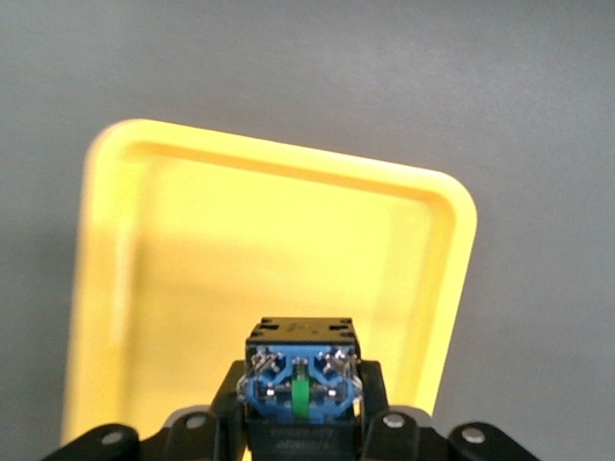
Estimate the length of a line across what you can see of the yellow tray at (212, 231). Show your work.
Actual span ≈ 26.8 cm
Edge pixels: (75, 277), (457, 309)
Span in pixels = √((457 - 75)² + (309 - 277)²) = 383 px
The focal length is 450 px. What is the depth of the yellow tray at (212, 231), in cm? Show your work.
Distance from the camera = focal length × actual span / span in pixels = 450 × 26.8 / 383 = 31.5 cm
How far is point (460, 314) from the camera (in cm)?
35.1
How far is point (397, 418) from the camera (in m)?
0.118
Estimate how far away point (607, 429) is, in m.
0.373
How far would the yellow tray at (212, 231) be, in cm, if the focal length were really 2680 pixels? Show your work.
Distance from the camera = focal length × actual span / span in pixels = 2680 × 26.8 / 383 = 187.5 cm
